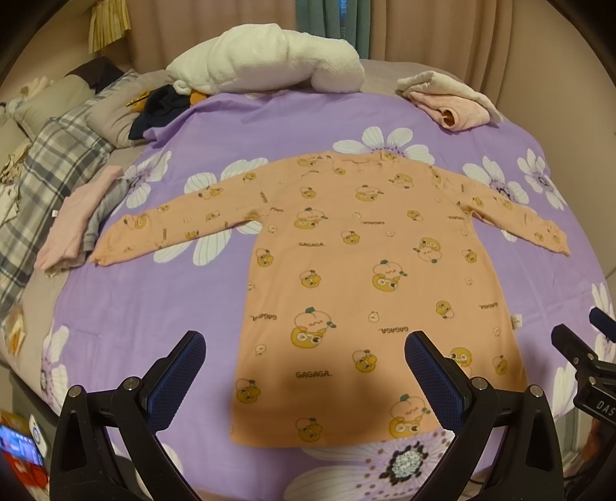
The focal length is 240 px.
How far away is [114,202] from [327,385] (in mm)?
551

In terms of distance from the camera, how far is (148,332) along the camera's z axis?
25.2 centimetres

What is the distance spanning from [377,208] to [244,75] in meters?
0.459

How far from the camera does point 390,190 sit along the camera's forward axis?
380 millimetres

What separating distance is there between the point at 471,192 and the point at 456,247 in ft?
0.542

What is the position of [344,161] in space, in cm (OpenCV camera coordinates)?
(7.2, -19.8, 42.3)

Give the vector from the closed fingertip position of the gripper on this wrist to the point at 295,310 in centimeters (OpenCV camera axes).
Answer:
(-1.3, 1.6, 13.2)

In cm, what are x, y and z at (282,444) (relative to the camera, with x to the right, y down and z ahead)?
(-2.4, 17.4, 18.1)

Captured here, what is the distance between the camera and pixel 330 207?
0.358 meters

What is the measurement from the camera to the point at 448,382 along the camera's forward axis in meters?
0.067

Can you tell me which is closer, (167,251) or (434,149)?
(167,251)

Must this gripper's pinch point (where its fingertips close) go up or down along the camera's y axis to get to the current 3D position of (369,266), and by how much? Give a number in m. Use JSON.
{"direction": "up", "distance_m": 0.033}

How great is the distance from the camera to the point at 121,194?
1.350 feet

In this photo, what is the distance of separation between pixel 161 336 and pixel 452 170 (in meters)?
0.605

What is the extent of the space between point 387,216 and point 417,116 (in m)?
0.388

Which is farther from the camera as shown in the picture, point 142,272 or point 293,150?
point 293,150

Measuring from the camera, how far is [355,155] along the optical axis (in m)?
0.438

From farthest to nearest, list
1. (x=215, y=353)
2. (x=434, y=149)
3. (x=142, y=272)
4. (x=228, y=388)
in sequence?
(x=434, y=149) → (x=142, y=272) → (x=215, y=353) → (x=228, y=388)

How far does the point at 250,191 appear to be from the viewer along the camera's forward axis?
0.382m

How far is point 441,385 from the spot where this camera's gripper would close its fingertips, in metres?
0.079

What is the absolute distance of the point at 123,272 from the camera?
0.305 meters

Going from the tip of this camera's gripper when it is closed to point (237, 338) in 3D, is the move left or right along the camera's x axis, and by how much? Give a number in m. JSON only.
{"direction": "left", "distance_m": 0.077}

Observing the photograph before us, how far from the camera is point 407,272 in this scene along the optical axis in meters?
0.288

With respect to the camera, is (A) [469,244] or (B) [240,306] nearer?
(B) [240,306]

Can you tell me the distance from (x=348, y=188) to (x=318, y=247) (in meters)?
0.139

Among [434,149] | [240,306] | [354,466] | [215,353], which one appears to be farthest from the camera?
[434,149]

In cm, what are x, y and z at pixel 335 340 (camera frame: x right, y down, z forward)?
(3.1, 8.0, 24.2)
